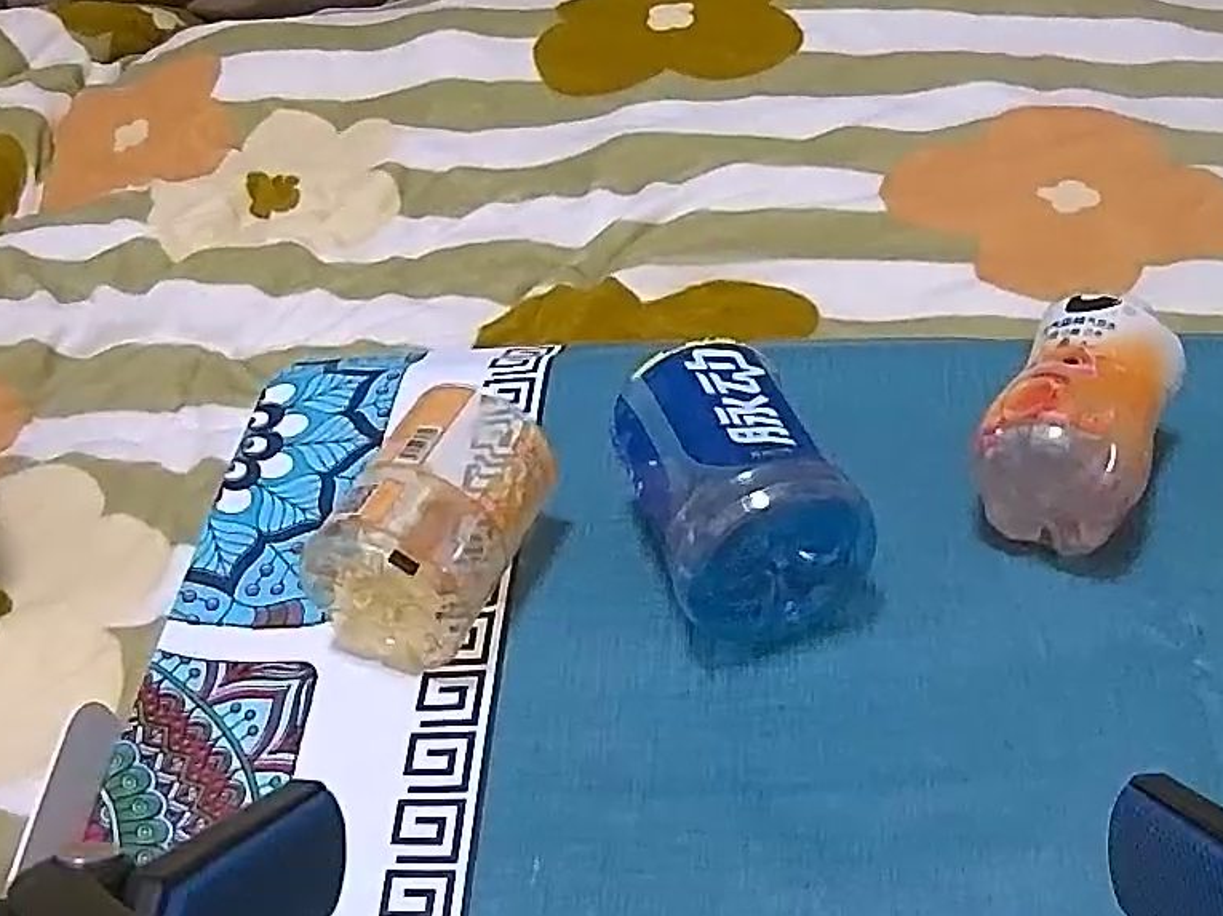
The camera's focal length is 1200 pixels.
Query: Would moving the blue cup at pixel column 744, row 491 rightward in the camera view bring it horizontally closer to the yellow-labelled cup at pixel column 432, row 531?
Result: no
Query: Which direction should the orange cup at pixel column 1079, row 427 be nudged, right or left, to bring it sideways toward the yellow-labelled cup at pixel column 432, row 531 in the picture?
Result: left
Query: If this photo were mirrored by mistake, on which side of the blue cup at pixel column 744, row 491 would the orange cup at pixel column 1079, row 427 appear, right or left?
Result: left
